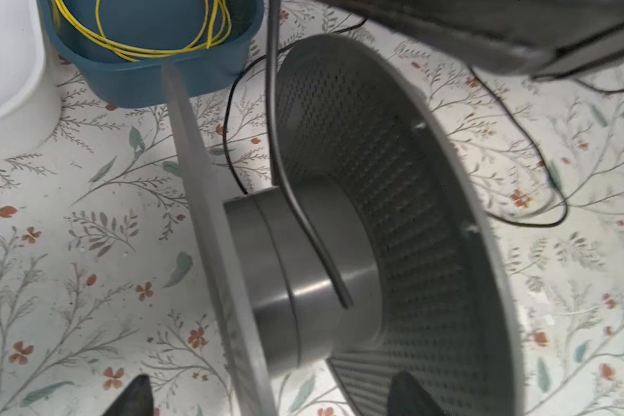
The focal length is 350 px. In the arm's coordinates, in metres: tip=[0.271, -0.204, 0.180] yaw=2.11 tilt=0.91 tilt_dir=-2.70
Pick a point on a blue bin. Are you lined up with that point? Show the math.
Blue bin: at (152, 1)
Where the gripper would land if it went straight down: (267, 396)
Error right in the image ≈ -0.095 m
Error up in the image ≈ 0.319 m
Image right, in the arm's axes = (cos(yaw), sin(yaw)) = (cos(2.11), sin(2.11)) = (-0.513, 0.858)
Image up, in the arm's axes = (-sin(yaw), cos(yaw)) = (-0.858, -0.513)
Move = error right × image right + error up × image up = -0.095 × (-0.513, 0.858) + 0.319 × (-0.858, -0.513) = (-0.225, -0.245) m
Goal = tip + move = (0.271, -0.204) + (-0.225, -0.245) = (0.046, -0.449) m
Distance to move = √((-0.225)² + (-0.245)²) = 0.333 m
Lined up (within 0.02 m)? 0.333 ≥ 0.02, so no
